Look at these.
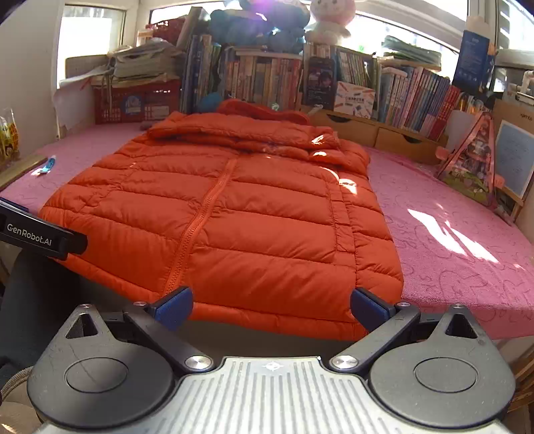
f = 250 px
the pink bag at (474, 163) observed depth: 48.3 cm
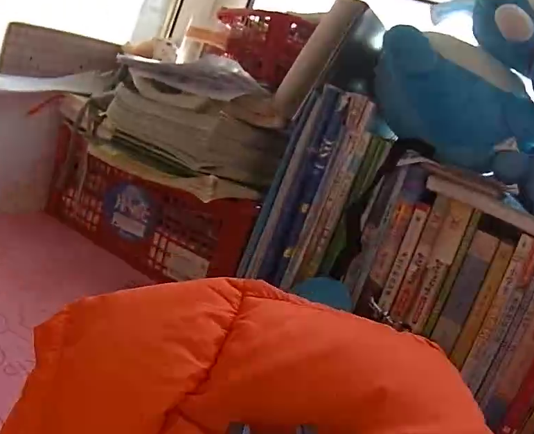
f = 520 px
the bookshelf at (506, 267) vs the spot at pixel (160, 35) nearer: The bookshelf at (506, 267)
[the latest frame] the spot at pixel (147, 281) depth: 63.2 cm
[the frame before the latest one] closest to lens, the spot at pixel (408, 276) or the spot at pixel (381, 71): The spot at pixel (408, 276)
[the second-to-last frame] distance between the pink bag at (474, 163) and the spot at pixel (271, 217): 60.2 cm
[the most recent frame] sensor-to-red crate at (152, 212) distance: 66.0 cm
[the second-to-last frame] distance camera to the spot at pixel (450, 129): 60.1 cm
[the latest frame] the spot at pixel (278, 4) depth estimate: 87.9 cm
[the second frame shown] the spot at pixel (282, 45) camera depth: 59.8 cm
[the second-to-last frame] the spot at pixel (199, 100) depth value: 67.6 cm
